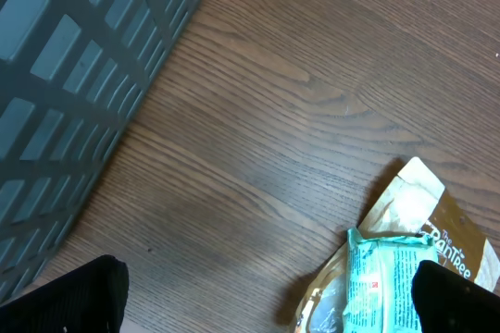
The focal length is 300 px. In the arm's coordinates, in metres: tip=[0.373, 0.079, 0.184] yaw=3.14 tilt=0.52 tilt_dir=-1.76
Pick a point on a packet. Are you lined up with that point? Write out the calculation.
Packet: pixel (416, 208)
Going straight down, the gripper lands at: (245, 213)
Gap right in the picture ~ 0.150 m
Gap up in the picture ~ 0.006 m
Picture right, in the arm's axes = (cos(yaw), sin(yaw)) = (cos(3.14), sin(3.14)) = (-1.000, 0.002)
Picture up, in the arm's axes = (-sin(yaw), cos(yaw)) = (-0.002, -1.000)
Move = gap right * picture right + gap up * picture up = 0.150 * (-1.000, 0.002) + 0.006 * (-0.002, -1.000) = (-0.150, -0.006) m
New position = tip + move = (0.373, 0.079) + (-0.150, -0.006) = (0.223, 0.073) m
Distance to move = sqrt((-0.150)**2 + (-0.006)**2) = 0.150 m
Lined up (within 0.02 m)? 0.150 >= 0.02, so no
